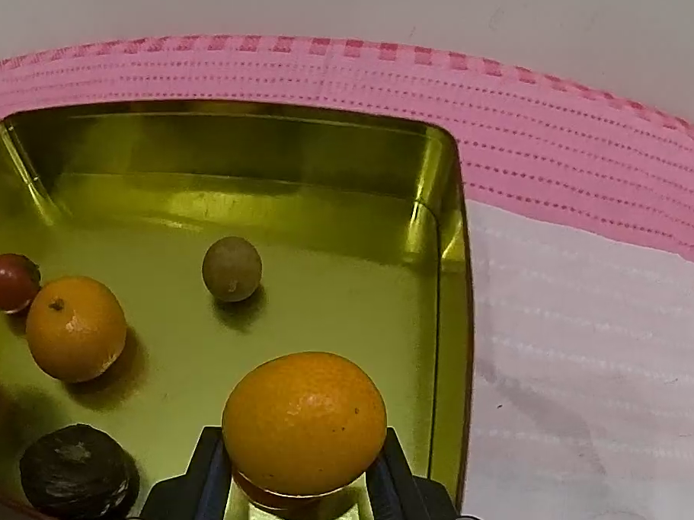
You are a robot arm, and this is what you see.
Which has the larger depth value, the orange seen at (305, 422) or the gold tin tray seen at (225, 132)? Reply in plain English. The gold tin tray is the farther one.
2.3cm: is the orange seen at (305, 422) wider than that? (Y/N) Y
